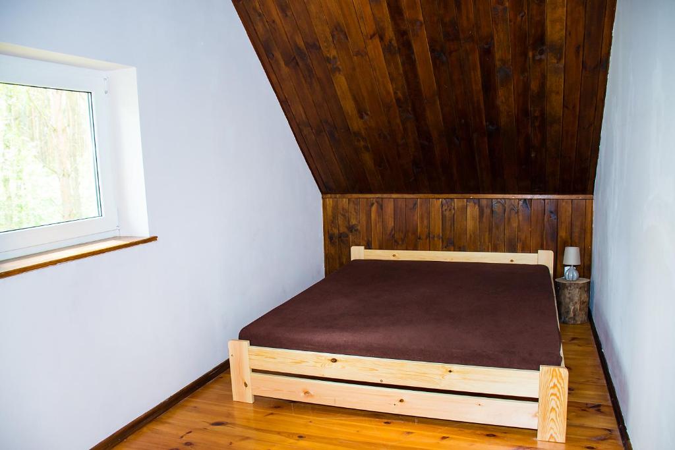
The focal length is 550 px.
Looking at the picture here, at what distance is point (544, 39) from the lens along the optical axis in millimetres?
3066

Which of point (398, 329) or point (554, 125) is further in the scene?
point (554, 125)

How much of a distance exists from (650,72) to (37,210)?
7.98ft

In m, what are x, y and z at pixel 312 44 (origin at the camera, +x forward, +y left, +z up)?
(3.39, 0.15, 1.11)

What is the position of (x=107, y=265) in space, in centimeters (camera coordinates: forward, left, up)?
(239, 100, -17)

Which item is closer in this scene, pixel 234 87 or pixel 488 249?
pixel 234 87

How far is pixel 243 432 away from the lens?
246cm

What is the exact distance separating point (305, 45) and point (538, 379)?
7.63 ft

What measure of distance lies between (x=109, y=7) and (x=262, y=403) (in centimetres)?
196

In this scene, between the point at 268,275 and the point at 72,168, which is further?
the point at 268,275

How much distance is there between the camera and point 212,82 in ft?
10.3

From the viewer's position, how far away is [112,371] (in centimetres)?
240

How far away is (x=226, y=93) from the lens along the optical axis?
10.8 feet

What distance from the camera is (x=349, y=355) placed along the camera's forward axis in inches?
99.3

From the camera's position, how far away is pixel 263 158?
3734 millimetres

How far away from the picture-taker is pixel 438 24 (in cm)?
308

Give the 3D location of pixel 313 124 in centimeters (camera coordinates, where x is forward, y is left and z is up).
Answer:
(406, 18, 74)

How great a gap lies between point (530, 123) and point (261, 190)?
1844 mm

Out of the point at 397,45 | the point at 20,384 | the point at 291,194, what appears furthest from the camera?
the point at 291,194

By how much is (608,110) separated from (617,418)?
1795 mm

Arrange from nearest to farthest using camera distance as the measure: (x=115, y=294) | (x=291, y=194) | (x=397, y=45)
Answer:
(x=115, y=294) < (x=397, y=45) < (x=291, y=194)

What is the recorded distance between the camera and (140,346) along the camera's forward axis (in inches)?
101

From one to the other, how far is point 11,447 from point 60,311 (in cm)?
49
